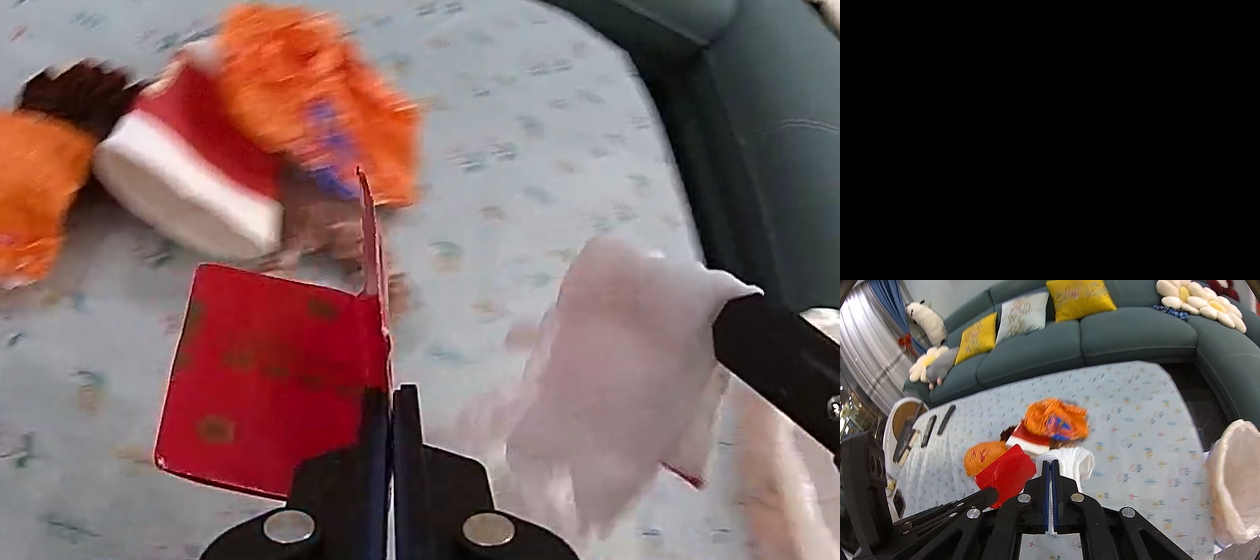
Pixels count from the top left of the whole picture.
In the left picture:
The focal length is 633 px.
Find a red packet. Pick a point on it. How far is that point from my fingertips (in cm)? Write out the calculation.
Where the fingertips would meet: at (389, 403), depth ≈ 13.1 cm
Red packet: at (267, 384), depth ≈ 13.5 cm
Ahead = object depth − fingertip depth = 13.5 − 13.1 = 0.4 cm
Right of the fingertips ≈ -2.7 cm
Down from the fingertips ≈ -0.3 cm
Total distance = √(ahead² + right² + down²) = √(0.4² + (-2.7)² + (-0.3)²) = 2.7 cm
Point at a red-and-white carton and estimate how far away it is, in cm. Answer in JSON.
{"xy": [195, 168], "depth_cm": 25.3}
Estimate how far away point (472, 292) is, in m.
0.33
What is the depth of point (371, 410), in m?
0.12
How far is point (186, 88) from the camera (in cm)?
26.3
